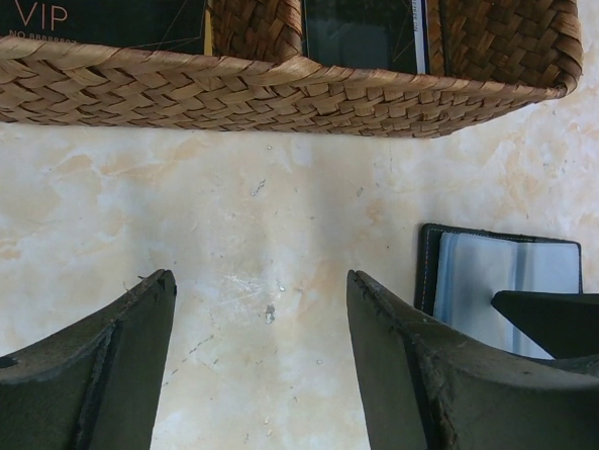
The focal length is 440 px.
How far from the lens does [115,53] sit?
116 mm

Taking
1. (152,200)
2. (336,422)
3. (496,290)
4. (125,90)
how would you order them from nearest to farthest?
(125,90)
(152,200)
(336,422)
(496,290)

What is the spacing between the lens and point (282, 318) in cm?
22.4

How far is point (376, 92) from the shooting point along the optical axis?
0.574ft

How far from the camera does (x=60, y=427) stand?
0.06m

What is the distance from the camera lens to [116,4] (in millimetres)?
181

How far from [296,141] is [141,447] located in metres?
0.17

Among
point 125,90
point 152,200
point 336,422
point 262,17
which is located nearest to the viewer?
point 125,90

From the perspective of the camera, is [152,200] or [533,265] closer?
[152,200]

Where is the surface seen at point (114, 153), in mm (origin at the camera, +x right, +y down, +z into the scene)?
(-82, -32, 187)

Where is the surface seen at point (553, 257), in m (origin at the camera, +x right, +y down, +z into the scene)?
(0.175, 0.022, 0.318)

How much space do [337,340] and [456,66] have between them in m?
0.18

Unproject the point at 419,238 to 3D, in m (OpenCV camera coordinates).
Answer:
(0.072, 0.008, 0.270)

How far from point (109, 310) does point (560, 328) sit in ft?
0.80

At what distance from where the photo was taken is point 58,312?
0.568 ft

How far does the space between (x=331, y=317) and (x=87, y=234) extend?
13.1 cm

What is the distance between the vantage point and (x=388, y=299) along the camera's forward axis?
116 millimetres

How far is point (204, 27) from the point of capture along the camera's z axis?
201 mm

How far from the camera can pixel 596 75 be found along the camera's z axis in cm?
36.7

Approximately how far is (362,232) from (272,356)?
8.5cm

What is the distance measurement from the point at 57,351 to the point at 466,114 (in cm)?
20.8

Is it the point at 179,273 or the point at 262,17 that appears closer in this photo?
the point at 262,17

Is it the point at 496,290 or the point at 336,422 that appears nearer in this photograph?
the point at 336,422
